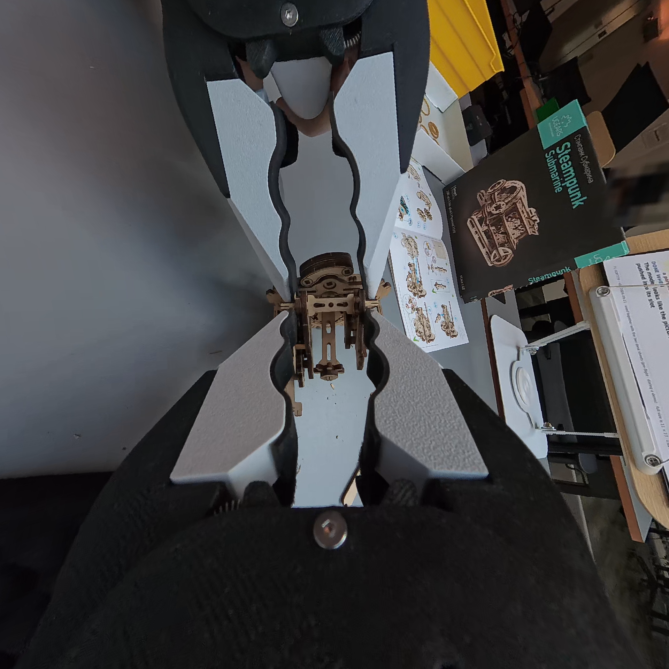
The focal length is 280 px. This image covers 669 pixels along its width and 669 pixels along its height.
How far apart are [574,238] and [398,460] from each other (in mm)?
372

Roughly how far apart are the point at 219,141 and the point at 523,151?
0.41 metres

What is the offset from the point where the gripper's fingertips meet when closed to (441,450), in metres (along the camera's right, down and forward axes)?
(0.028, 0.041, -0.085)

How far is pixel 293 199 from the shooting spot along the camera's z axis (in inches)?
9.36

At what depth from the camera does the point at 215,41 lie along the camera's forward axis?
102mm

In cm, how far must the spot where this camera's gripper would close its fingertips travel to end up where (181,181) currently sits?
13.0

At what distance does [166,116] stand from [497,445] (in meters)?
0.25

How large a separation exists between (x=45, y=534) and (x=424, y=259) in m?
0.37

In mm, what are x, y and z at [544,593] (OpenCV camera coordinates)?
(32, 40, 43)

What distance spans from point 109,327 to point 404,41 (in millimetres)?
175

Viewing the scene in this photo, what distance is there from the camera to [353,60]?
118 millimetres

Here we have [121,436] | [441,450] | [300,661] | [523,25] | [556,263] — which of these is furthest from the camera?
[523,25]

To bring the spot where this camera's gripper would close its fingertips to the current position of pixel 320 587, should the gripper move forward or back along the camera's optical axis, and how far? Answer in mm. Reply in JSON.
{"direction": "back", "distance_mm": 110}

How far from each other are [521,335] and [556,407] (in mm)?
875

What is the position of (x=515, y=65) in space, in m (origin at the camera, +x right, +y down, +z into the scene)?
(1.252, -1.861, 1.941)

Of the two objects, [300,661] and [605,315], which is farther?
[605,315]

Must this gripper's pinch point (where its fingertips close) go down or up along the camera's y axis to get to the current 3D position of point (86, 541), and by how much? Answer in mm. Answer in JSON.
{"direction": "down", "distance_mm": 52}

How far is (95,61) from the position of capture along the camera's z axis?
16.1 cm

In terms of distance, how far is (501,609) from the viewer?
41 mm

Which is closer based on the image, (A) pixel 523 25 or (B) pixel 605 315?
(B) pixel 605 315

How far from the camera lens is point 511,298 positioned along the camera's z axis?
1.838ft

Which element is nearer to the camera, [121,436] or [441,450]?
[441,450]

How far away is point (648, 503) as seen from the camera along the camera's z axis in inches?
11.46

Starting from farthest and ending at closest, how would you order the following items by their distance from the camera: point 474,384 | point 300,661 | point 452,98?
point 452,98
point 474,384
point 300,661

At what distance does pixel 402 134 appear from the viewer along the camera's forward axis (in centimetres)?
11.5

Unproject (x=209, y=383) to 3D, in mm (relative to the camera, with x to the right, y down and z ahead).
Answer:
(-39, 15, 87)

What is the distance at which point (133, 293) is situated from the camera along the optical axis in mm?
149
